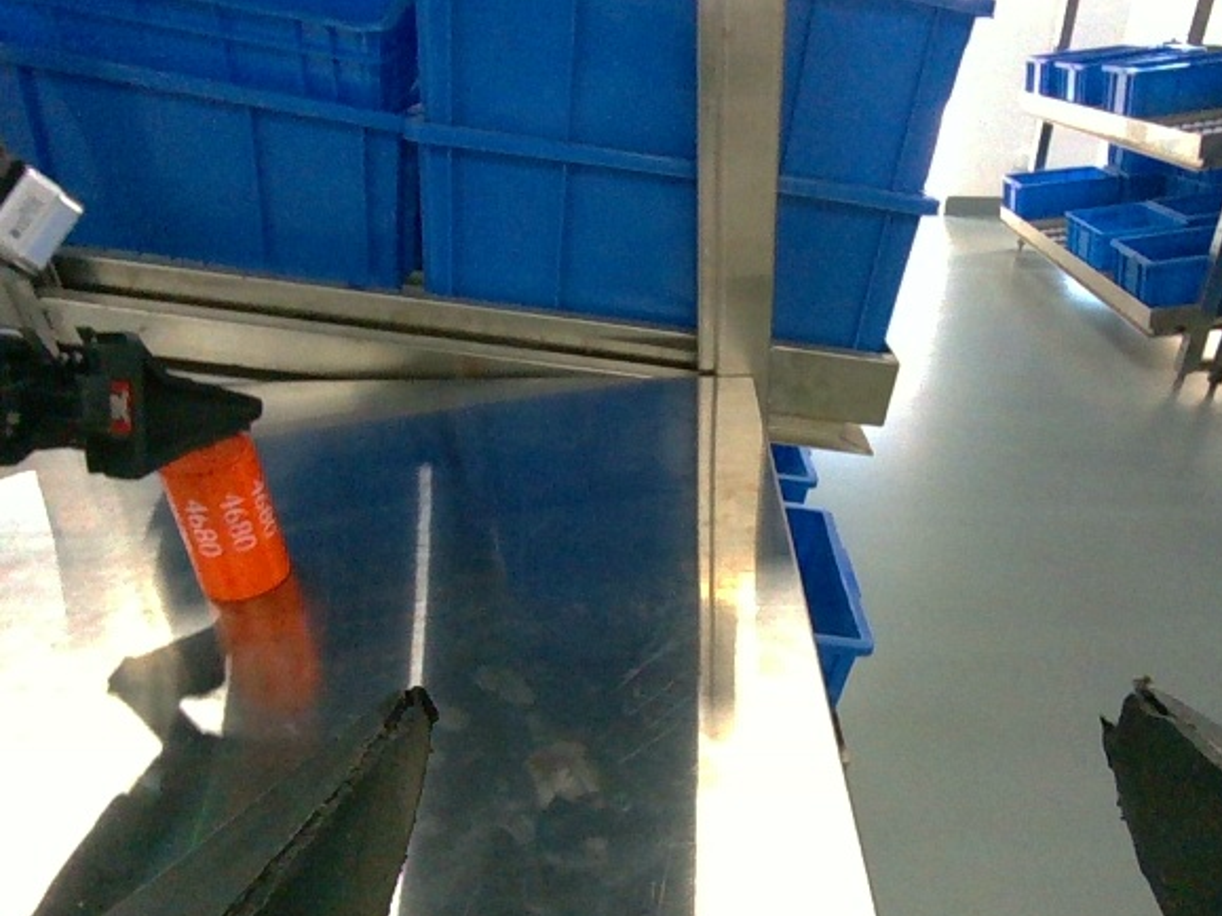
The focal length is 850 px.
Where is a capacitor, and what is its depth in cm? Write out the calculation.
Pixel: (233, 537)
Opposite edges: (202, 449), (259, 596)
Size in the image = √((259 − 202)² + (596 − 449)²) = 158 px
Actual size ≈ 8.9 cm
Distance from the camera = focal length × actual size / size in the image = 850 × 8.9 / 158 = 47.9 cm
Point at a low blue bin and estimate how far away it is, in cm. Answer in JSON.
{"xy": [836, 592], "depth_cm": 121.4}
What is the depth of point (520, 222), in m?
0.78
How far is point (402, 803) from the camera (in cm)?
9.6
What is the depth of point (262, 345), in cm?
75.7
